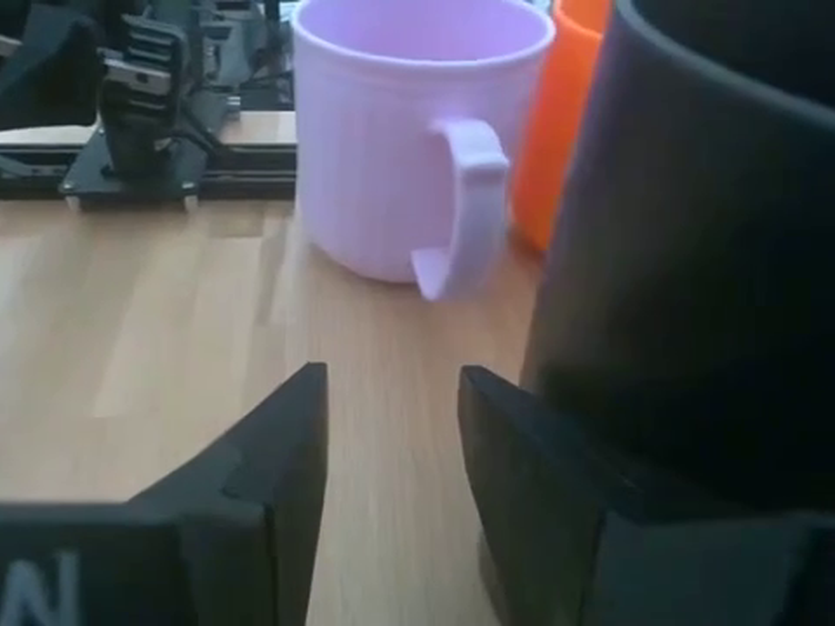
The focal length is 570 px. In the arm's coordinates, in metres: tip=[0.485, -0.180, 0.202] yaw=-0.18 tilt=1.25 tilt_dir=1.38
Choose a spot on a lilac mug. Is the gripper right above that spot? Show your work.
Lilac mug: at (416, 129)
Spot straight below the gripper: (373, 540)
Offset right in the picture ≈ 0.012 m
Offset up in the picture ≈ 0.087 m
Picture right, in the arm's axes = (cos(yaw), sin(yaw)) = (cos(-0.18), sin(-0.18)) = (0.984, -0.179)
Picture up, in the arm's axes = (-sin(yaw), cos(yaw)) = (0.179, 0.984)
Move = offset right · picture right + offset up · picture up = 0.012 · (0.984, -0.179) + 0.087 · (0.179, 0.984) = (0.027, 0.083) m
Target = tip + move = (0.485, -0.180) + (0.027, 0.083) = (0.512, -0.097) m
Distance to move = √(0.027² + 0.083²) = 0.087 m
Lined up (within 0.02 m)? 0.087 ≥ 0.02, so no
